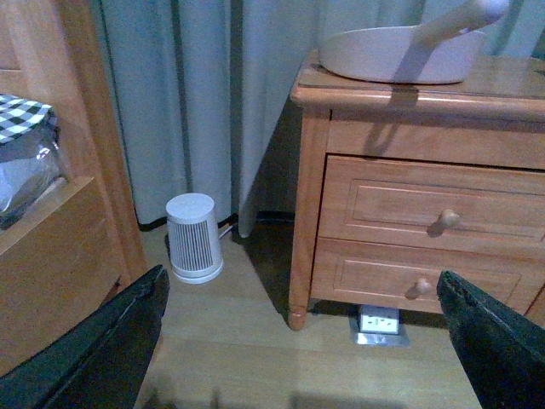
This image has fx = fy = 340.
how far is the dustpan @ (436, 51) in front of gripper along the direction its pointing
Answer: 36.5 cm
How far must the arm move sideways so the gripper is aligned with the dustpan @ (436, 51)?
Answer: right 18.8 cm
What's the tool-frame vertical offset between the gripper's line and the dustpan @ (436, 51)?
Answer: up 3.1 cm
